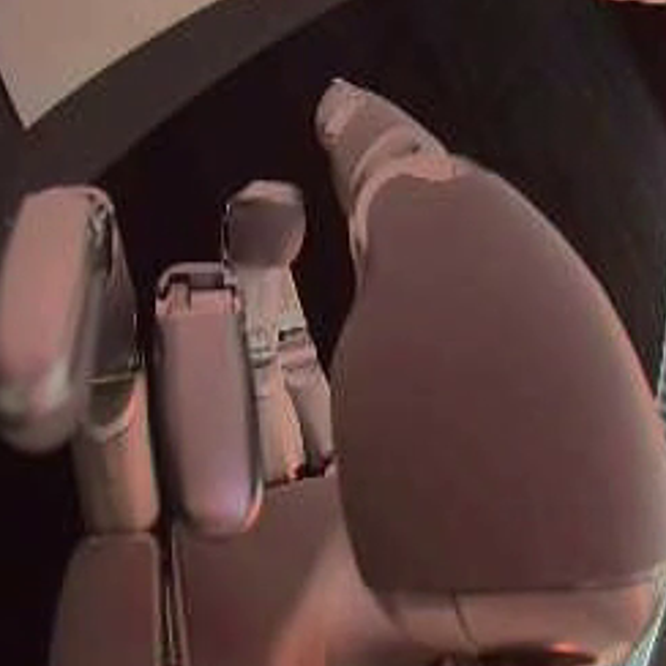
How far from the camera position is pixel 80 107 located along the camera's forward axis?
0.652ft

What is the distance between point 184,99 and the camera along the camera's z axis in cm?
31.4

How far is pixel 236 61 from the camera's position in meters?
0.333

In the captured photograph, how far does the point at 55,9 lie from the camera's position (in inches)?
4.79

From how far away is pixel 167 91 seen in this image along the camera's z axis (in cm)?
28.0

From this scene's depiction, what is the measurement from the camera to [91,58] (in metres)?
0.171
